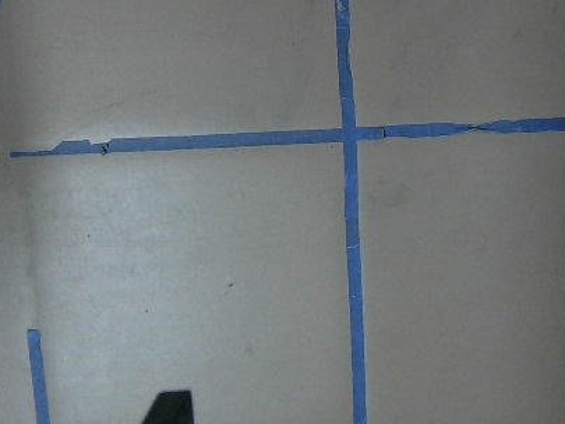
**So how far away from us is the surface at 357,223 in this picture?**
I'd estimate 19.1 inches.

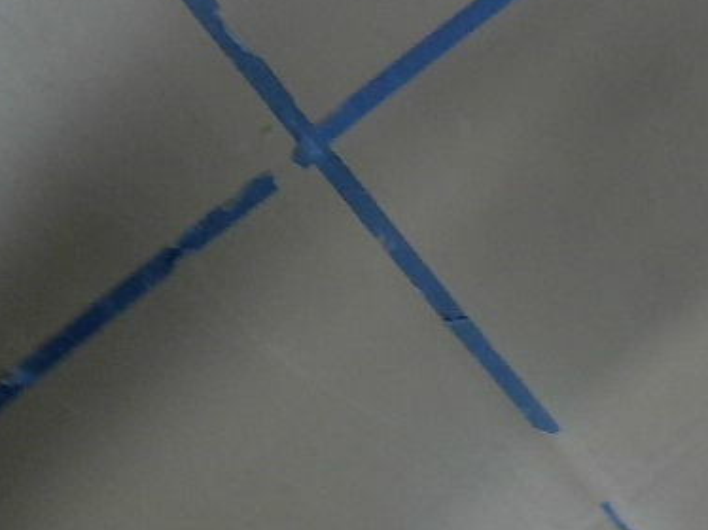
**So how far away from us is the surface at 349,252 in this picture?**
I'd estimate 15.5 inches.

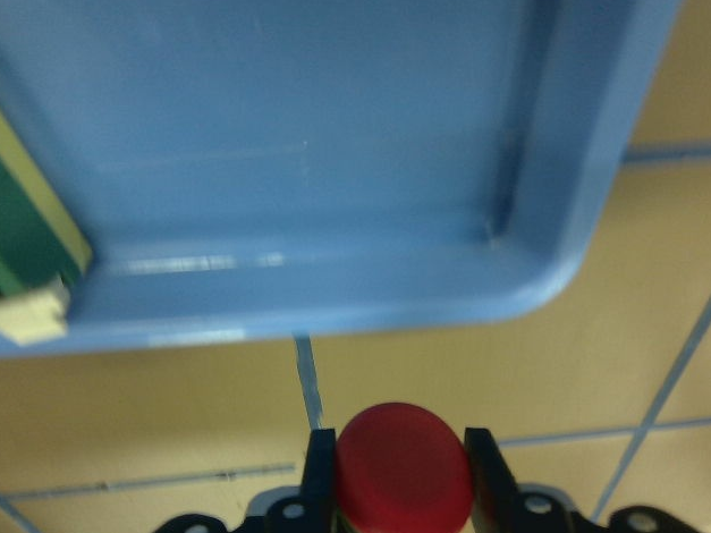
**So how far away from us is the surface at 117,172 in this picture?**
I'd estimate 8.4 inches.

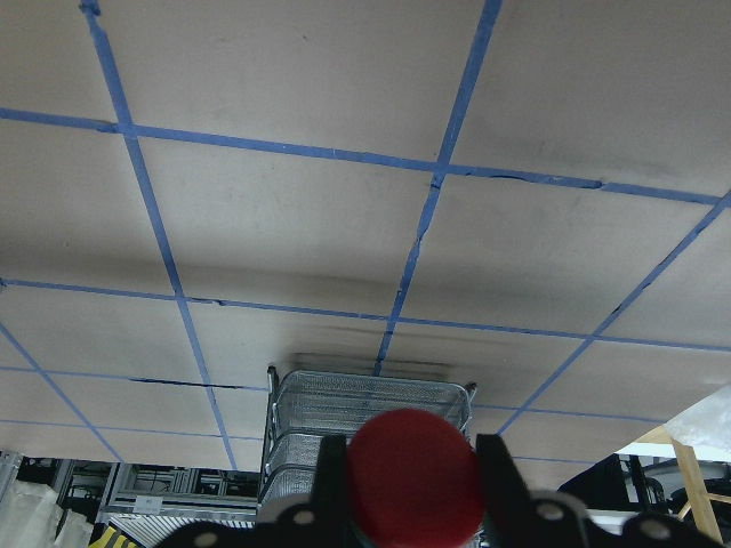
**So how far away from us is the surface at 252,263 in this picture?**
I'd estimate 21.0 inches.

